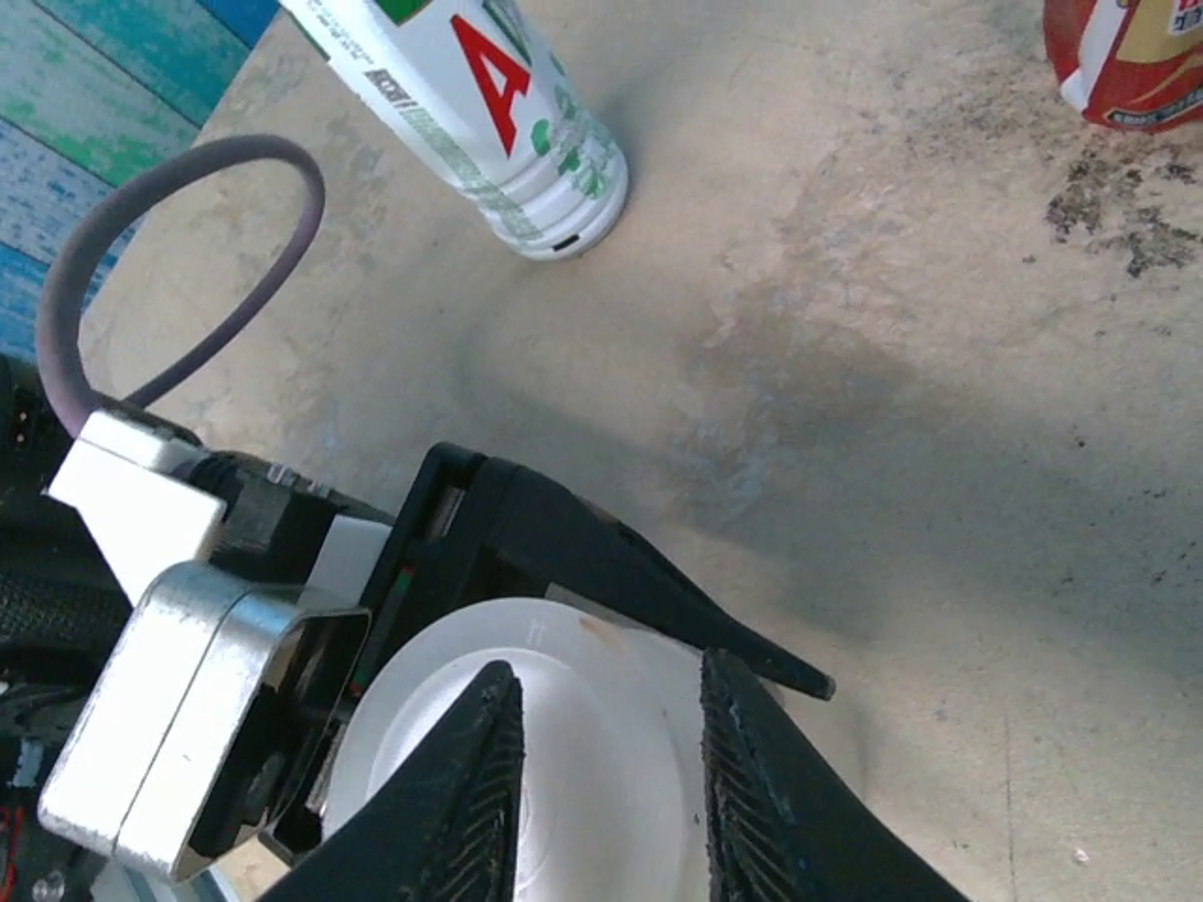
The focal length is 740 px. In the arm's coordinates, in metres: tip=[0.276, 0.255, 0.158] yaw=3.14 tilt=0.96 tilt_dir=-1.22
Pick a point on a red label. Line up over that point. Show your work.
Red label: at (1128, 57)
Where the gripper would land: (627, 699)
Offset right in the image ≈ 0.111 m
Offset up in the image ≈ 0.176 m
Image right, in the arm's axes = (cos(yaw), sin(yaw)) = (cos(3.14), sin(3.14)) = (-1.000, 0.002)
Image up, in the arm's axes = (-sin(yaw), cos(yaw)) = (-0.002, -1.000)
Move = offset right × image right + offset up × image up = 0.111 × (-1.000, 0.002) + 0.176 × (-0.002, -1.000) = (-0.111, -0.176) m
Goal = tip + move = (0.276, 0.255) + (-0.111, -0.176) = (0.165, 0.079) m
Length of the move = √((-0.111)² + (-0.176)²) = 0.208 m
Lined up before moving (within 0.02 m)? 0.208 ≥ 0.02, so no
